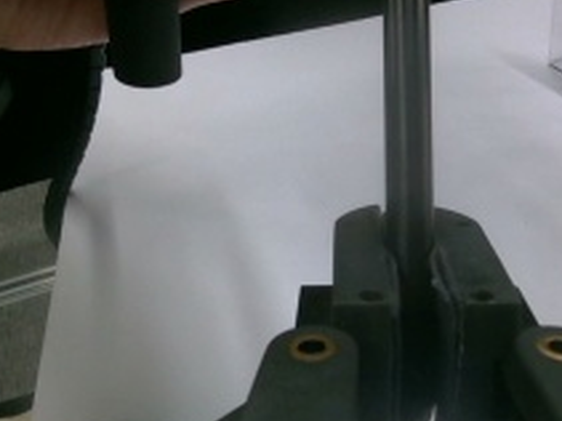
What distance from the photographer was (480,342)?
0.233ft

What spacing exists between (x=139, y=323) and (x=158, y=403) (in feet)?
0.151

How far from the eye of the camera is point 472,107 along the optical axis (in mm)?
358

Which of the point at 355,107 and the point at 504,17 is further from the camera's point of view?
the point at 504,17

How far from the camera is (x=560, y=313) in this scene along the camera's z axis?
0.215 m

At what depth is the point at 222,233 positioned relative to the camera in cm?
29.9

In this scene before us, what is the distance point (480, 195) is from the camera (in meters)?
0.283

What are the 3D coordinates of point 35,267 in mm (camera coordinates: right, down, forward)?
(-578, 138, 1458)

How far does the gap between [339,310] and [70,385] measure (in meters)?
0.191

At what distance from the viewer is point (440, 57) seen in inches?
16.92

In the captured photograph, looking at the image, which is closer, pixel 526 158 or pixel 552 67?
pixel 526 158

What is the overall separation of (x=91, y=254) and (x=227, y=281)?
80mm

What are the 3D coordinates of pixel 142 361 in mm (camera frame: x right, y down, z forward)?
(-55, 61, 239)

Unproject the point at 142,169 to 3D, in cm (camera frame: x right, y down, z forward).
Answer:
(-8.3, -2.5, 36.9)

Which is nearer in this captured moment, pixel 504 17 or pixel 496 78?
pixel 496 78

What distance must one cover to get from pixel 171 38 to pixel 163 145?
0.496 feet

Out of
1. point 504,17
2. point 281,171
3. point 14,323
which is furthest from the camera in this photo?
point 14,323

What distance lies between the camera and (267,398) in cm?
6.2

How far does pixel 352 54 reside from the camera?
1.508 ft

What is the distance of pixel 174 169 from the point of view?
360 millimetres

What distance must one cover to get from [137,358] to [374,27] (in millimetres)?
367

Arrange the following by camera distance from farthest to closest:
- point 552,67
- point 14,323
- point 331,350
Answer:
point 14,323
point 552,67
point 331,350

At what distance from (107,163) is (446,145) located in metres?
0.211
